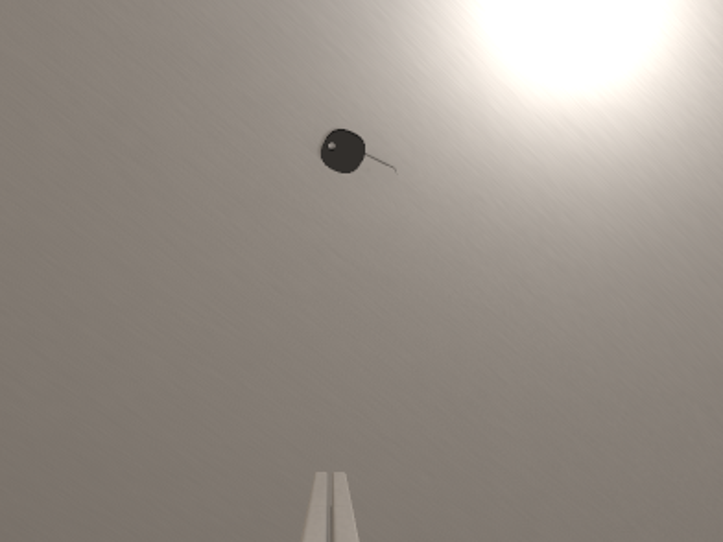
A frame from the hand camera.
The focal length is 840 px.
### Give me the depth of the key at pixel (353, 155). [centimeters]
38.9 centimetres

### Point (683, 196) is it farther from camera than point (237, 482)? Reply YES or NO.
NO

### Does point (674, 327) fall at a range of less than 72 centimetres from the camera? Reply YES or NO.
YES

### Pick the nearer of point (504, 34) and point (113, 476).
point (504, 34)

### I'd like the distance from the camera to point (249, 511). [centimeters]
49.7 centimetres

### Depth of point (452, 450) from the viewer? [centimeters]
47.4 centimetres

